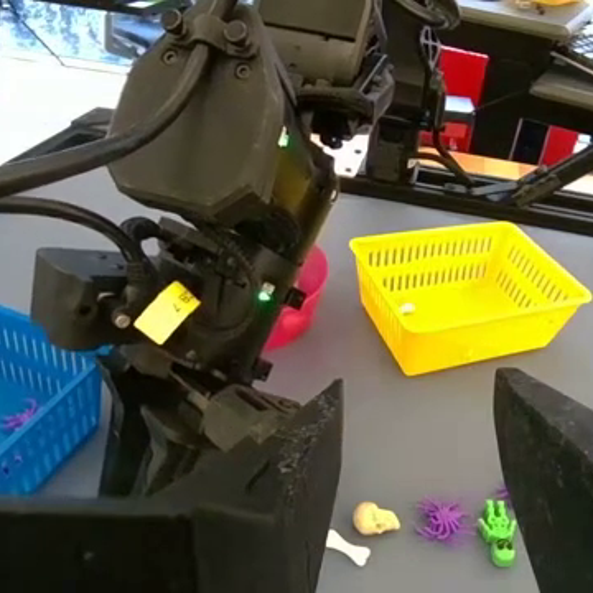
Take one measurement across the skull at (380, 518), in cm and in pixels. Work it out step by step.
Actual span ≈ 2.4 cm
Edge pixels: (353, 518), (397, 518)
Span in the image = 397 − 353 = 44 px
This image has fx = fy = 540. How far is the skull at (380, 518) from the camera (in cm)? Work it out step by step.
Depth = focal length × actual span / span in the image = 540 × 2.4 / 44 = 29.5 cm
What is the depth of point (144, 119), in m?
0.19
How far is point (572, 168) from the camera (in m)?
0.54
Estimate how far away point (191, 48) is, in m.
0.19
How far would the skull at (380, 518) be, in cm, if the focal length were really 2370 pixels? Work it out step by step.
Depth = focal length × actual span / span in the image = 2370 × 2.4 / 44 = 129.3 cm
